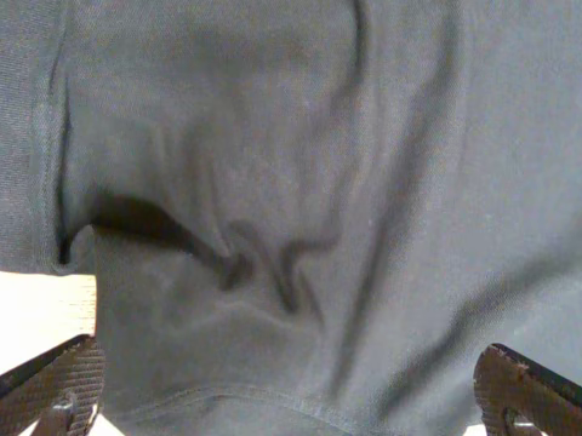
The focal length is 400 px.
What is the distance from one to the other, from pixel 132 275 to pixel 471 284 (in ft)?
0.62

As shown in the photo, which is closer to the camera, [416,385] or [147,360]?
[147,360]

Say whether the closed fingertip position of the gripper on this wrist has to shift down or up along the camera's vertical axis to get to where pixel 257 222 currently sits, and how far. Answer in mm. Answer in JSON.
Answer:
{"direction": "up", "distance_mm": 32}

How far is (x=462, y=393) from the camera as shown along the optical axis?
0.803ft

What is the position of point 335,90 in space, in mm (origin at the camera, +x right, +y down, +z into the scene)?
(22, -63, 195)

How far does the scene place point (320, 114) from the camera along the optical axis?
7.77 inches

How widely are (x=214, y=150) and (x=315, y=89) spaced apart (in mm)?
59

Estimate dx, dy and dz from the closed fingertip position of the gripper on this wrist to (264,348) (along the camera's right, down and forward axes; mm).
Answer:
(-14, 40, 130)

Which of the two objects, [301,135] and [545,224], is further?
[545,224]

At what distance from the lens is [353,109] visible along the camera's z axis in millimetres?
198

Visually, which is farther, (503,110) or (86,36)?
(503,110)

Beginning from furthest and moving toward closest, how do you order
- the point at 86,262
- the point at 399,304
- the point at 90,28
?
1. the point at 399,304
2. the point at 86,262
3. the point at 90,28

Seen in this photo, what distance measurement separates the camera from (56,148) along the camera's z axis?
189 millimetres

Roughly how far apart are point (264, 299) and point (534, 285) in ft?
0.52

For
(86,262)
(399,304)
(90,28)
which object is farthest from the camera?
(399,304)

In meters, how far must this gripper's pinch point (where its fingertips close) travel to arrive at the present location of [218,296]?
0.13

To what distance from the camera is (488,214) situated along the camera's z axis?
0.22m

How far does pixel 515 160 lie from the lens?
0.21 m

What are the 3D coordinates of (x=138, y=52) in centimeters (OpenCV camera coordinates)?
(-7.1, -7.7, 18.3)

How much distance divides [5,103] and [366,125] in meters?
0.17

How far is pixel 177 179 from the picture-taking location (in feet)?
0.65

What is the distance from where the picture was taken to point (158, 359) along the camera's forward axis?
22.0 centimetres

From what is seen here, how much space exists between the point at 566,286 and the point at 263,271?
0.18 metres

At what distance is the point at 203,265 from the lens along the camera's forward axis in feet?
0.69

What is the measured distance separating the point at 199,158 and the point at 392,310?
0.14 metres

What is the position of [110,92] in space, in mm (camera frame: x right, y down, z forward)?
(-85, -59, 186)

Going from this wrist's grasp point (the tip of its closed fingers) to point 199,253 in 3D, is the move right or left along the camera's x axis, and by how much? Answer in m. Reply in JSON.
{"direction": "left", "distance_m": 0.048}
